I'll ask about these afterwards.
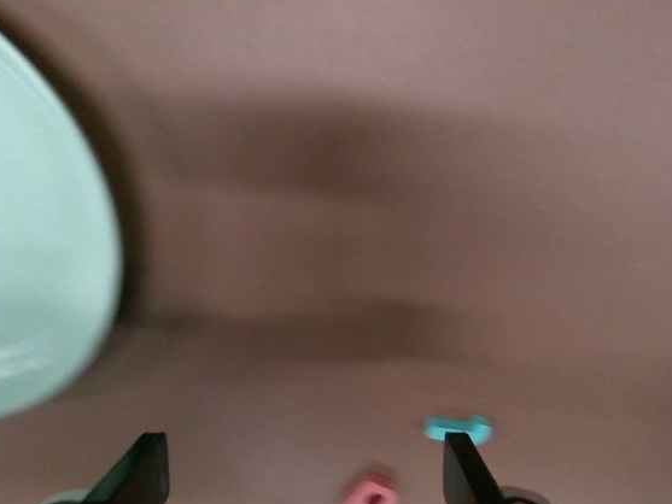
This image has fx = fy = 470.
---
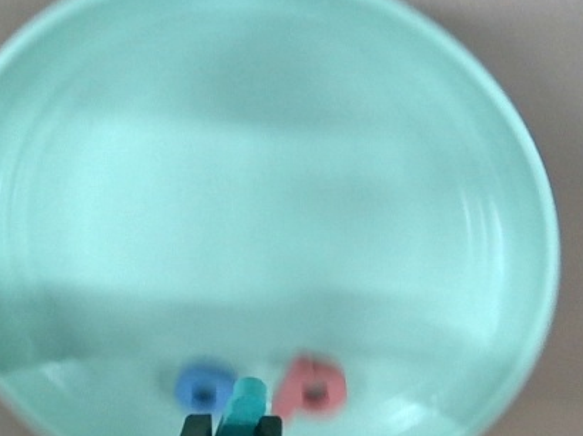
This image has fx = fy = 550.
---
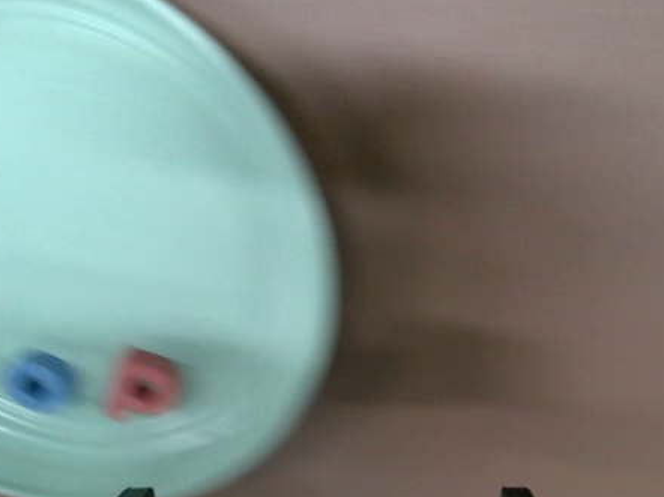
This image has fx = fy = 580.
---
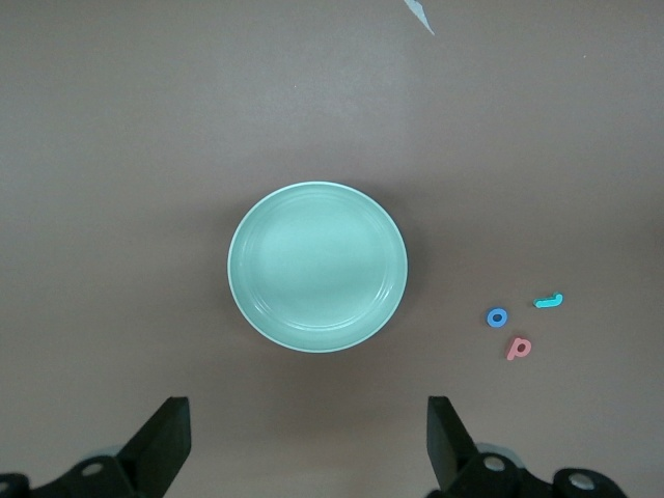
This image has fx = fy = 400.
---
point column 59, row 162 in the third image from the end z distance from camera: 177 millimetres
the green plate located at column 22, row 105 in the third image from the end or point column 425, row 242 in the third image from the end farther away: point column 425, row 242 in the third image from the end
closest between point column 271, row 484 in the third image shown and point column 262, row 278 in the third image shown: point column 262, row 278 in the third image shown
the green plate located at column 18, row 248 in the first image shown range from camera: 209 millimetres
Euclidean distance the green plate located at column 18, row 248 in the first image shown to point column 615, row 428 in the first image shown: 321 millimetres
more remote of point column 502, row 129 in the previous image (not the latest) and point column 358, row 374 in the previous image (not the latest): point column 358, row 374 in the previous image (not the latest)
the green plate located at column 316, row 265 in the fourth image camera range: 464 millimetres
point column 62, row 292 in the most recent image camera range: 466 millimetres
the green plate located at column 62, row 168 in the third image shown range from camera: 205 millimetres
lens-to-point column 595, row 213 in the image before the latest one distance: 195 millimetres
